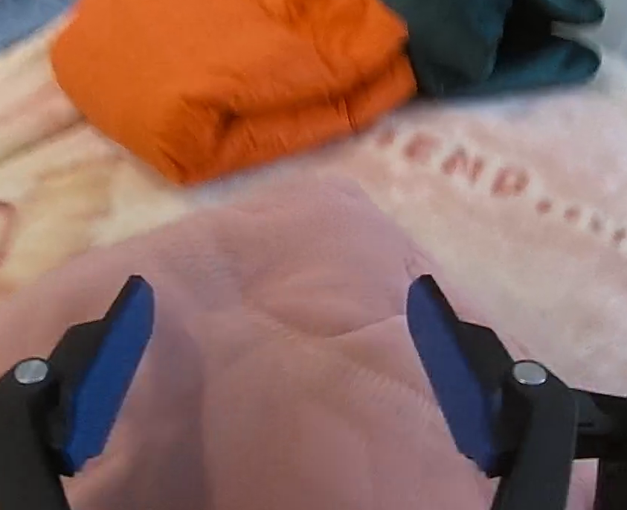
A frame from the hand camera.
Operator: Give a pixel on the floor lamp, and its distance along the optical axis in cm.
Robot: Not in view
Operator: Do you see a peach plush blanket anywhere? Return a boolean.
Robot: True
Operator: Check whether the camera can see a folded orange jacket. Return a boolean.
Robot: True
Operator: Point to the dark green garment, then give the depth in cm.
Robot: (486, 27), 30.4 cm
